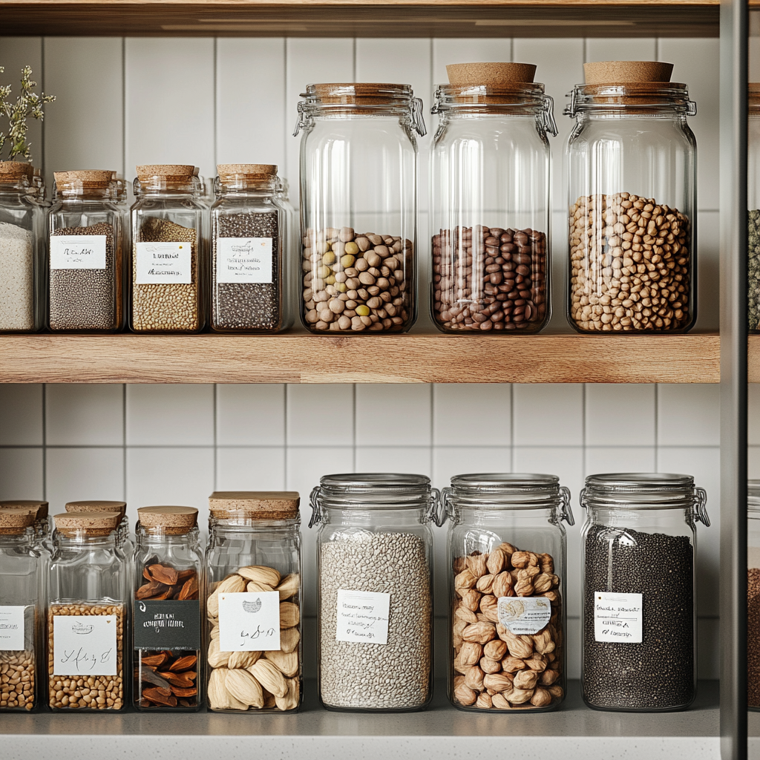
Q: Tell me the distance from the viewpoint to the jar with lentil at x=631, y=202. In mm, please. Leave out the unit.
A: 1123
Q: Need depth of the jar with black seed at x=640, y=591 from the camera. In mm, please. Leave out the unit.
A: 1145
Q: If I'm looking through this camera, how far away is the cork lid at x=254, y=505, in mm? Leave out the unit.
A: 1165
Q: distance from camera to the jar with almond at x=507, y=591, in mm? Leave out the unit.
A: 1144
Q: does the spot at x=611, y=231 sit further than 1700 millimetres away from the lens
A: No.
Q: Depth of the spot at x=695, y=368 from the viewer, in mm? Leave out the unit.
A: 1098
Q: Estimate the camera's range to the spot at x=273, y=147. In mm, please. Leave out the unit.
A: 1294
